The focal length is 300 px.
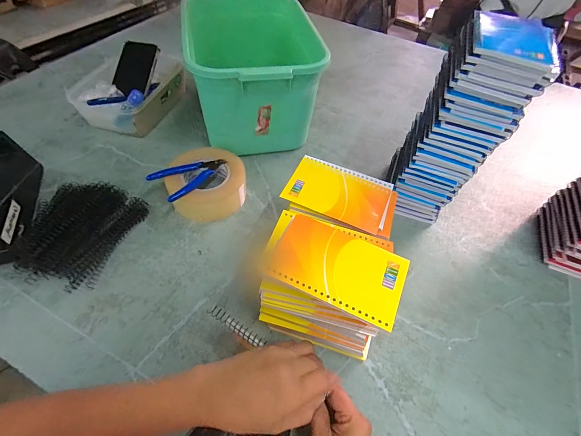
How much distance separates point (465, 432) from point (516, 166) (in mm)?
562

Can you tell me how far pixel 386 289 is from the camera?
0.954 ft

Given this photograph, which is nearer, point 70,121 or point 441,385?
point 441,385

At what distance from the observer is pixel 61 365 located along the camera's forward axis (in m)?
0.377

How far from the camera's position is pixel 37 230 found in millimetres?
450

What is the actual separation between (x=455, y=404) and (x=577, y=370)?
0.618 feet

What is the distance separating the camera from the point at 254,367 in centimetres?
27.2

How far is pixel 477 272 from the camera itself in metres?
0.487

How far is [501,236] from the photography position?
1.759 ft

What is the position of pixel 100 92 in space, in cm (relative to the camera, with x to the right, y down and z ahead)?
(-40.1, -26.5, 63.1)

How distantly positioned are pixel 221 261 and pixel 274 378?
24.3cm

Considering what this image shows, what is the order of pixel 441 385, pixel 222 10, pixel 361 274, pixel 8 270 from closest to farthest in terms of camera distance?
pixel 361 274 → pixel 441 385 → pixel 8 270 → pixel 222 10

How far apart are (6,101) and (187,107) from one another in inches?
17.32

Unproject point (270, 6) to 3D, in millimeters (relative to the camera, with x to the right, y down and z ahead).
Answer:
(-46, -497, 706)

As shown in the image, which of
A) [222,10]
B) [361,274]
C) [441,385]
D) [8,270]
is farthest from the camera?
[222,10]

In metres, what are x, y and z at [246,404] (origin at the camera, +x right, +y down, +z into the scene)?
(-0.037, 0.155, 0.250)

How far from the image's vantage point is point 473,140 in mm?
416

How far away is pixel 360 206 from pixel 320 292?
0.490 ft

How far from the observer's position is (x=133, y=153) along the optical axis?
2.008ft

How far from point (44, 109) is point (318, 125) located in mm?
634

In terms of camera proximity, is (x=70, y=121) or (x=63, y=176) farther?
(x=70, y=121)

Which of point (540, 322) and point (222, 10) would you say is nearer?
point (540, 322)

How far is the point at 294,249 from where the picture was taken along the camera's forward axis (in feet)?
1.016
